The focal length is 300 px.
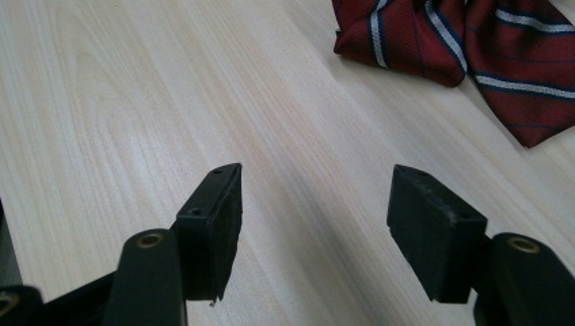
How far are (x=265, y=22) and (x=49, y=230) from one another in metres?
0.164

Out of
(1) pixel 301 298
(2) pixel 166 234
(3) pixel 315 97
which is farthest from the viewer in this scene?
(3) pixel 315 97

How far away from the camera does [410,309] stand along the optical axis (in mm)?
128

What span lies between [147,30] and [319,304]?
0.603 ft

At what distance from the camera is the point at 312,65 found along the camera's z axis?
164 mm

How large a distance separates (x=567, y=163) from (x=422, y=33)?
0.303 ft

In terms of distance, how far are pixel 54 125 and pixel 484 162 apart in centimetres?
23.3

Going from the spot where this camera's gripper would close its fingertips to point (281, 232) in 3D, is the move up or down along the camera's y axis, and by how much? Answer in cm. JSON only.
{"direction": "down", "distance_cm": 2.7}

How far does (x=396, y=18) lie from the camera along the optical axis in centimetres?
13.9

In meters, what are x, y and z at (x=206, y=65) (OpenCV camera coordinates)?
(-0.046, -0.056, 0.170)

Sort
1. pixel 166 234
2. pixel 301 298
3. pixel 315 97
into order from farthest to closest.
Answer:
pixel 315 97 → pixel 301 298 → pixel 166 234

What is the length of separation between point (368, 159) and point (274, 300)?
8.0cm

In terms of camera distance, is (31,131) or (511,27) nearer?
(511,27)

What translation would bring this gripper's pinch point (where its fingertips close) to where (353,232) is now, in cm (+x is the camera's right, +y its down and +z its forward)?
(2.2, 2.6, 2.6)

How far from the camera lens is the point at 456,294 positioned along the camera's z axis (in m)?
0.072

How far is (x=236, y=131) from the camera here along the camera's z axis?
15.8 cm

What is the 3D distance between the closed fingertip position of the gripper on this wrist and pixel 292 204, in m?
0.036

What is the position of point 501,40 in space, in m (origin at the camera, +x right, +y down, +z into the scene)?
(0.109, -0.063, 0.149)

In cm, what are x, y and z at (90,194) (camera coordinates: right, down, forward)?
(-10.4, 1.7, 15.5)

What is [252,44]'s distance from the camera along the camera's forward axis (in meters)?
0.172

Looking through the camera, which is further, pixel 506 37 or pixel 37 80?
pixel 37 80

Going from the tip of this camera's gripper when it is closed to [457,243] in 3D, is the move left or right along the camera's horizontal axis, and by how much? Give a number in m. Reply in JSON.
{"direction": "right", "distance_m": 0.030}

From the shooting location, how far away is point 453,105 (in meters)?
0.151

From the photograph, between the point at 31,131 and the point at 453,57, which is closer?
the point at 453,57

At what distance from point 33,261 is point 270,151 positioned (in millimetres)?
132

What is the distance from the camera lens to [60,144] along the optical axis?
16.5 cm

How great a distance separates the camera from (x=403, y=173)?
0.089 m
